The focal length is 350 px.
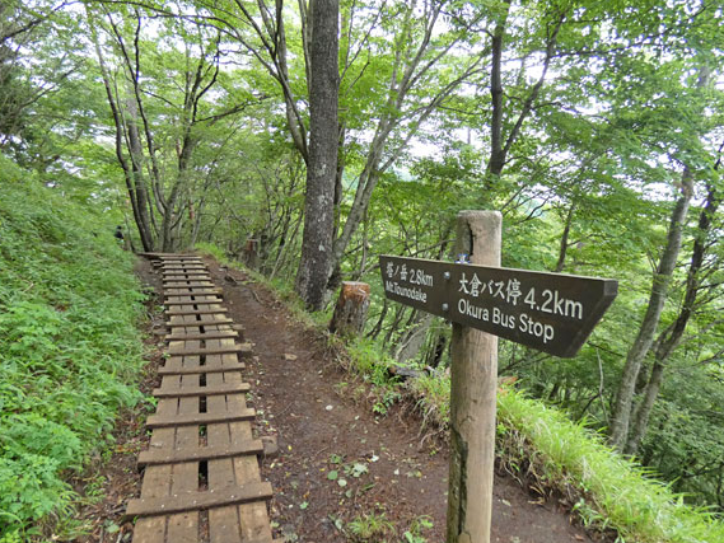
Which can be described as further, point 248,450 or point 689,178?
point 689,178

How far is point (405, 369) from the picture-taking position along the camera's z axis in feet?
13.0

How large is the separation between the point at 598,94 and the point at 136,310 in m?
7.96

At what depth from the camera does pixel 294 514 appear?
7.95 ft

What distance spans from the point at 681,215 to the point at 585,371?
6947 mm

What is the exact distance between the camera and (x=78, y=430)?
252 cm

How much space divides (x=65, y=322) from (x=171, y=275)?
161 inches

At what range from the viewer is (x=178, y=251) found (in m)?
14.4

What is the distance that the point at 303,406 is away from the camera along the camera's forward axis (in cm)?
375

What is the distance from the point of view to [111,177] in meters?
12.7

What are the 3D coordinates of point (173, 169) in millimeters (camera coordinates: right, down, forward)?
(-6517, -3523, 12023)

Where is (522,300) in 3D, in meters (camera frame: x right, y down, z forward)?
(0.59, 0.11, 1.28)

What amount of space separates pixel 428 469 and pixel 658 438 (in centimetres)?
1238

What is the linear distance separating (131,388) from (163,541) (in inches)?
65.8

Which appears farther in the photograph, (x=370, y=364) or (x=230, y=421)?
(x=370, y=364)

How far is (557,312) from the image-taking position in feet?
3.76

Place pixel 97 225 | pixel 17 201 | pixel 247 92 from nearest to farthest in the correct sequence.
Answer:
pixel 17 201 → pixel 97 225 → pixel 247 92

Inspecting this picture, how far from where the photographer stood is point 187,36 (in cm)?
835

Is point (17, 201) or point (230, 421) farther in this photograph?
point (17, 201)

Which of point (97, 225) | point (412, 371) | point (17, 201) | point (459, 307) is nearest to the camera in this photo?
point (459, 307)

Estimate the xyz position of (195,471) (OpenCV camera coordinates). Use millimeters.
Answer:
(-1183, 1420, 2461)

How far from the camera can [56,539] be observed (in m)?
1.91

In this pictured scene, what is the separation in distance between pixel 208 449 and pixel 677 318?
35.4 ft
